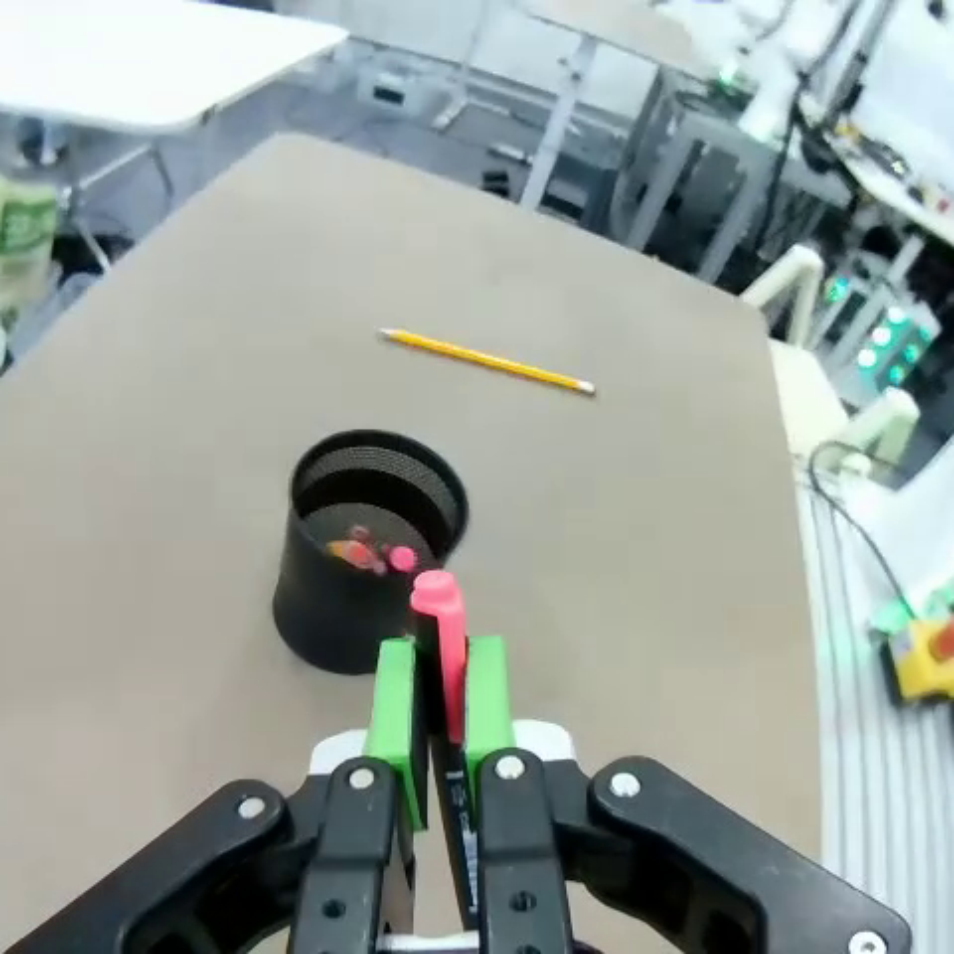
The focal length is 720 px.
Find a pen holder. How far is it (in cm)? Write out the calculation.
Location: (378, 491)
Edges: (301, 656), (409, 439)
Span in the image = √((409 − 301)² + (656 − 439)²) = 242 px
Physical span ≈ 12.5 cm
Distance = focal length × physical span ÷ span in the image = 720 × 12.5 ÷ 242 = 37.2 cm
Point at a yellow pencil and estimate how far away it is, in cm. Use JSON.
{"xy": [400, 336], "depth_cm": 55.1}
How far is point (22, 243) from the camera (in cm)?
151.6
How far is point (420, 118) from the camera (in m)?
3.242
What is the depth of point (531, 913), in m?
0.080
